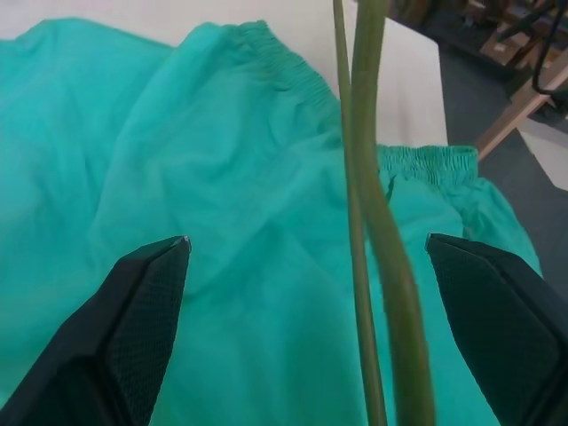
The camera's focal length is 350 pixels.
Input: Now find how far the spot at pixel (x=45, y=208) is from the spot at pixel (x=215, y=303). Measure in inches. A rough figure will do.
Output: 3
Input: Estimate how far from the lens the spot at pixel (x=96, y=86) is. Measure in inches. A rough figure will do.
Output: 8
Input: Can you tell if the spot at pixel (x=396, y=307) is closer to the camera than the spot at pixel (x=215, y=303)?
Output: Yep
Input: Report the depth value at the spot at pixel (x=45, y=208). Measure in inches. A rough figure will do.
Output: 6
